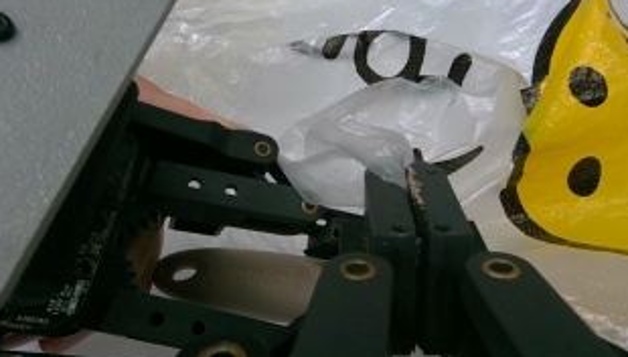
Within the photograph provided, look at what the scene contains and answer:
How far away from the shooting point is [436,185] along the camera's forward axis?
112 millimetres

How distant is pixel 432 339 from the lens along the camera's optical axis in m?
0.095

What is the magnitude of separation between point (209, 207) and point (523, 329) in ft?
0.235

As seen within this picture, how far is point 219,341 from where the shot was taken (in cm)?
7.4

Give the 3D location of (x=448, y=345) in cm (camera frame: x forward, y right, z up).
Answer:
(9.4, 2.9, -3.6)

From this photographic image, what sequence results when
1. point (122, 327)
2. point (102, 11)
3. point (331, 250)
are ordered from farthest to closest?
point (331, 250) > point (122, 327) > point (102, 11)

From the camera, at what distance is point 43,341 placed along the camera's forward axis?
8.5 centimetres

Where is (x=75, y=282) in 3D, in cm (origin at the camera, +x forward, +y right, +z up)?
(8.4, -4.2, -1.8)

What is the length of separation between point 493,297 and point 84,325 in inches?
3.22

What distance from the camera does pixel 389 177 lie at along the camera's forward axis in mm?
127

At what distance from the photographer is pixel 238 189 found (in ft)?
0.390

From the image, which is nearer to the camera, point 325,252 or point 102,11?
point 102,11

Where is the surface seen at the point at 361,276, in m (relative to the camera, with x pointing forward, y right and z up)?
(0.086, 0.009, -0.019)

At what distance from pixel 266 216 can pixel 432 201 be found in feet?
0.171

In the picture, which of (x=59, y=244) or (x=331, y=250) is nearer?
(x=59, y=244)

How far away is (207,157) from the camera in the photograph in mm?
115

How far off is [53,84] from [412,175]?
0.086 metres

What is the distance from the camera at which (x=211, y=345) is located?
74mm

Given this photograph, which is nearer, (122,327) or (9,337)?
(9,337)

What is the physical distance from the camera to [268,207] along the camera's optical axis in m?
0.134

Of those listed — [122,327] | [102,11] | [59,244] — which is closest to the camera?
[102,11]

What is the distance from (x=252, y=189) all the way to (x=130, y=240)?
3.6 cm

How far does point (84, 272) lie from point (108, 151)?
23 mm
